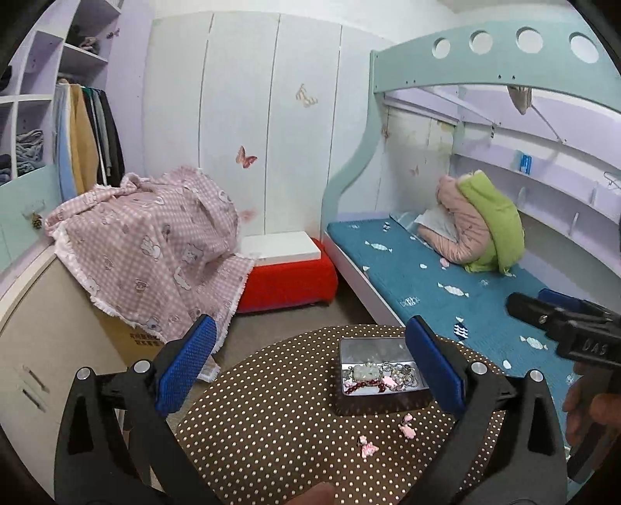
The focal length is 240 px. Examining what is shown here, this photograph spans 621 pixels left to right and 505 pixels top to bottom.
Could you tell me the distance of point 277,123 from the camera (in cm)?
123.3

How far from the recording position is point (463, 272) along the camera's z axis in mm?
1142

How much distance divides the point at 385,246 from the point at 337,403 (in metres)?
1.197

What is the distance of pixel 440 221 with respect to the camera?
1.333m

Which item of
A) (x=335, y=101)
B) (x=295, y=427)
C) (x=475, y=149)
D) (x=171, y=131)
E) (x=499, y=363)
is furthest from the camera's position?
(x=475, y=149)

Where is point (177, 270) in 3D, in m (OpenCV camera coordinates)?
(-0.426, 0.066, 0.671)

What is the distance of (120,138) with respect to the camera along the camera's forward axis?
875mm

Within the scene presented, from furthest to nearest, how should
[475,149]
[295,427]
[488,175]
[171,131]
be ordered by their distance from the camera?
[475,149] > [488,175] > [171,131] > [295,427]

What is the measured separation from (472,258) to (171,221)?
144.1 cm

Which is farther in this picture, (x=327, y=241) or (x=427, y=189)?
(x=427, y=189)

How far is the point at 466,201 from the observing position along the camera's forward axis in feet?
3.760

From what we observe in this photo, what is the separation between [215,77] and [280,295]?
4.300 feet

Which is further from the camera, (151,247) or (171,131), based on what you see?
(171,131)

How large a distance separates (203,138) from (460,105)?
1.543 m

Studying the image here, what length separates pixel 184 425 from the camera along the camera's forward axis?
0.723ft

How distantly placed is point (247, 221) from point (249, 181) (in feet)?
0.828

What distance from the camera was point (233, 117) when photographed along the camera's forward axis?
1.138m

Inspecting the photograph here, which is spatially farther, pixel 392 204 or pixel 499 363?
pixel 392 204

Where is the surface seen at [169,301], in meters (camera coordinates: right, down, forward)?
(-0.451, 0.162, 0.647)

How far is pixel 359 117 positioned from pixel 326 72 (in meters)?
0.365

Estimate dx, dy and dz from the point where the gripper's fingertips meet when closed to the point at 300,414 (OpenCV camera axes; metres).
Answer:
(-0.015, 0.188, 0.136)

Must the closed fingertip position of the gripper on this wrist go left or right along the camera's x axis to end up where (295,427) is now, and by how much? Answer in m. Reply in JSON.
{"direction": "left", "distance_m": 0.021}

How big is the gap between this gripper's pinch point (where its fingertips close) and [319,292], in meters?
1.308

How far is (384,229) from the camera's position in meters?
1.564

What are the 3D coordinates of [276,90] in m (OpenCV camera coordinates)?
(-0.201, -0.912, 1.134)

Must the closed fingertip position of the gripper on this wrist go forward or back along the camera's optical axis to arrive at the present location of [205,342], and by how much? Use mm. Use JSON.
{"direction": "back", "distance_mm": 32}

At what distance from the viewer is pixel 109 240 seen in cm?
53.7
